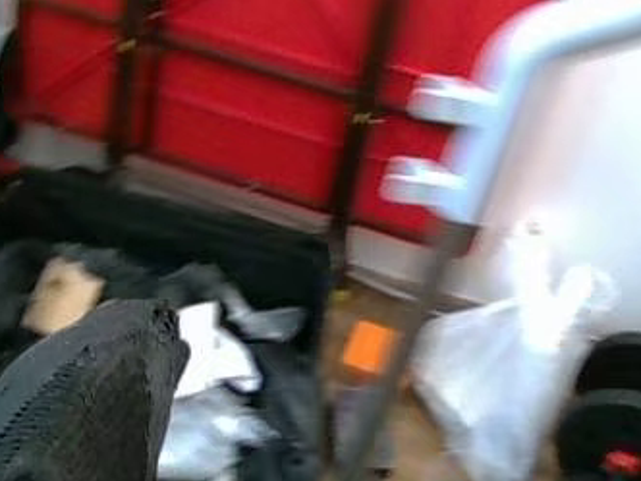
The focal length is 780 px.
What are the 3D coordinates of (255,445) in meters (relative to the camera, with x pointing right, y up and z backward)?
(-0.077, -0.245, -0.963)

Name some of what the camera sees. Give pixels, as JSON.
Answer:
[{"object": "pole", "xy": [394, 387]}]

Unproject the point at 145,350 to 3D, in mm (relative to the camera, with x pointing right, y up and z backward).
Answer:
(-21, -13, -94)

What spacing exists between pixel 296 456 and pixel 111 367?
0.870 metres

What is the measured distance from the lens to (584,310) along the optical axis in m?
1.195

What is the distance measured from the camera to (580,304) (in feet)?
3.907

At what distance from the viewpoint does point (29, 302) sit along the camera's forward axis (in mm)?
1045

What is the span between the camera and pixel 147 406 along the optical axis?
0.093 meters

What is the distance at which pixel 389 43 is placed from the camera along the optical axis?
1157mm

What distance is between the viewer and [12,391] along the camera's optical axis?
7.6 centimetres

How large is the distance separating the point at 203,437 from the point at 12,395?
932 mm

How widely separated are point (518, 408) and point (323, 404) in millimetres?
357

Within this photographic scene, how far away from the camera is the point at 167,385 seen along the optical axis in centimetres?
10.0

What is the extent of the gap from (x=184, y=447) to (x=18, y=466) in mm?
934

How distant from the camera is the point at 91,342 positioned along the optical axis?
87 millimetres
